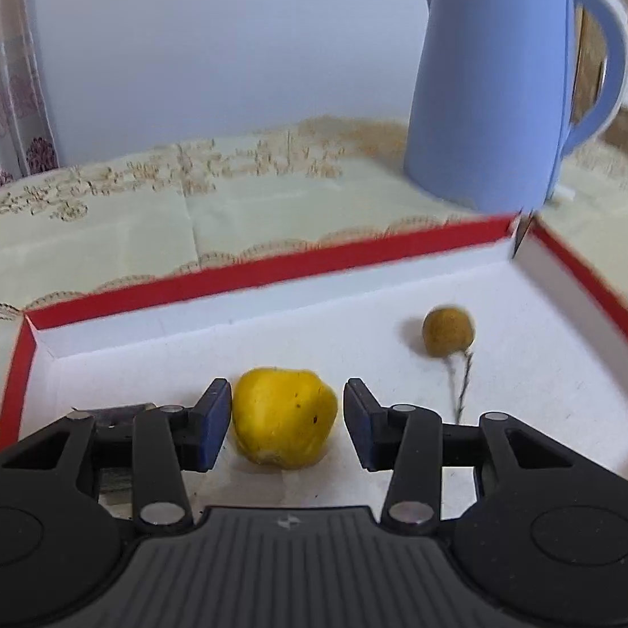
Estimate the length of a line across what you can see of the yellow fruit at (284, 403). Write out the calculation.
True span ≈ 4.0 cm
Opposite edges: (280, 466), (287, 369)
Span in pixels = √((287 - 280)² + (466 - 369)²) = 97 px
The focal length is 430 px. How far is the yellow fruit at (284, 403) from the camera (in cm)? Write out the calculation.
Depth = focal length · true span / span in pixels = 430 · 4.0 / 97 = 17.7 cm
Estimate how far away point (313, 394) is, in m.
0.171
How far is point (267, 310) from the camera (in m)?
0.234
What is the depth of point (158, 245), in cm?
30.0
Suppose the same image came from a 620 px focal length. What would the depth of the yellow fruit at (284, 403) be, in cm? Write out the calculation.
Depth = focal length · true span / span in pixels = 620 · 4.0 / 97 = 25.6 cm
